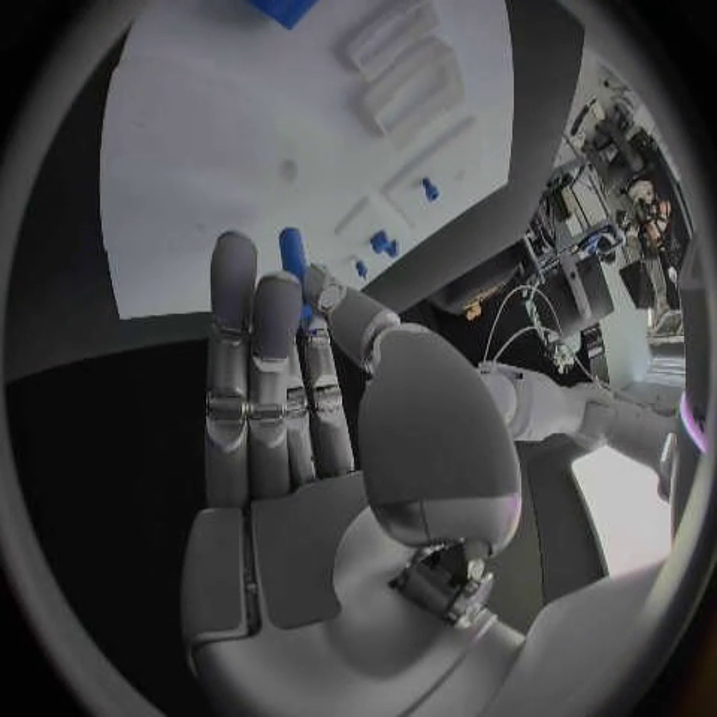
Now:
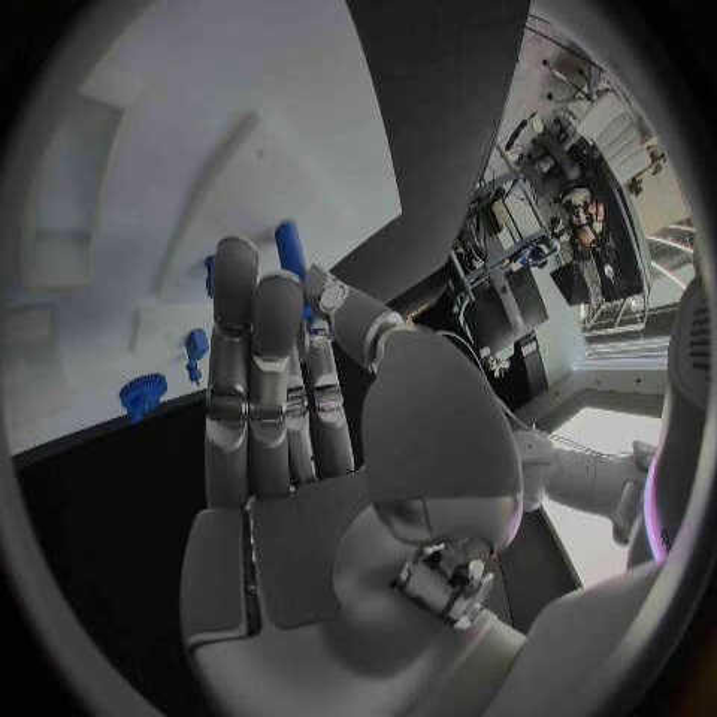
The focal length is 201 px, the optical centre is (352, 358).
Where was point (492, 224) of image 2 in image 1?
[561, 210]
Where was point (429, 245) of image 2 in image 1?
[515, 215]
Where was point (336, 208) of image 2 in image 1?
[480, 173]
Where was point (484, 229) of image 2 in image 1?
[554, 214]
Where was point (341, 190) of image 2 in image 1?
[486, 163]
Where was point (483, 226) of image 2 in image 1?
[552, 211]
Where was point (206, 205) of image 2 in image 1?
[442, 150]
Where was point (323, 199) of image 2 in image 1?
[478, 166]
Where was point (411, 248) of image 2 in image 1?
[504, 215]
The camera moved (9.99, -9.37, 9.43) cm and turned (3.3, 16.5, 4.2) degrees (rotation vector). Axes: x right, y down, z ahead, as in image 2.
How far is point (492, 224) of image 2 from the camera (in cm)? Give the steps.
Same point in image 1: (561, 210)
Lens distortion: too large to triangulate
Depth ≈ 94.7 cm
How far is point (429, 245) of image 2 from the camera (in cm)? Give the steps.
Same point in image 1: (515, 215)
Lens distortion: too large to triangulate
Depth ≈ 33.0 cm
